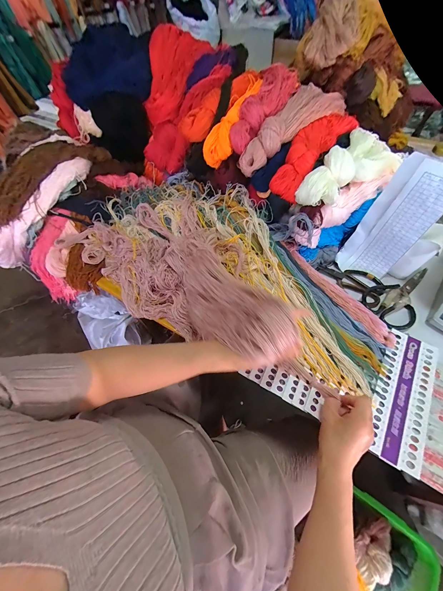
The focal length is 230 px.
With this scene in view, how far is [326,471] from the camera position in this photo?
0.32 meters

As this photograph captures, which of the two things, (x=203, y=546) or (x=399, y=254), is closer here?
(x=203, y=546)

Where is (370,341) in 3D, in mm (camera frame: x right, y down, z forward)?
(296, 92, 454)

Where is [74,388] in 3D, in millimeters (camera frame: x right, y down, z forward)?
(-188, 120, 293)

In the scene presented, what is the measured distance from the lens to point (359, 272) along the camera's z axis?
57.6 centimetres

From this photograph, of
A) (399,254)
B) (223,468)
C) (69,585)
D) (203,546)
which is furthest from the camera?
(399,254)

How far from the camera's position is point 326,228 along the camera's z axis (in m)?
0.56

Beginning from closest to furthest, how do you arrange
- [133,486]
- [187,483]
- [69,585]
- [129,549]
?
1. [69,585]
2. [129,549]
3. [133,486]
4. [187,483]

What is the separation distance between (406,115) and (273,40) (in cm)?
160.7

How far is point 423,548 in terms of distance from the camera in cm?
65.8

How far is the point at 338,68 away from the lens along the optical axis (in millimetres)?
652

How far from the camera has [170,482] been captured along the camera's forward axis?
14.17 inches

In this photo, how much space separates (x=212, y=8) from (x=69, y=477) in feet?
9.01

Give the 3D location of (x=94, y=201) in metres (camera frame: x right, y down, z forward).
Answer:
(-0.351, -0.260, 0.634)

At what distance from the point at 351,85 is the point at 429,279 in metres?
0.60

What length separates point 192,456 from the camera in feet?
1.32

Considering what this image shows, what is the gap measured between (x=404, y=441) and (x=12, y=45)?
2.97 m

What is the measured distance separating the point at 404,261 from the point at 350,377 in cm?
31.1

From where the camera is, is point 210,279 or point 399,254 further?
point 399,254

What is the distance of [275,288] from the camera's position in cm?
51.4

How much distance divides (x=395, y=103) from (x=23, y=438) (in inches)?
48.68

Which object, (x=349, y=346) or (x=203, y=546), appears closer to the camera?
(x=203, y=546)

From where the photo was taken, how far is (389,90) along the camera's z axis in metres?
0.73
